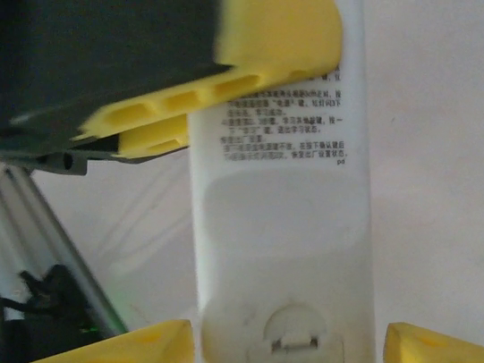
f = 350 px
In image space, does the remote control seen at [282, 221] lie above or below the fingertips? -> above
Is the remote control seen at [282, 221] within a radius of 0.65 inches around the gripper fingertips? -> no
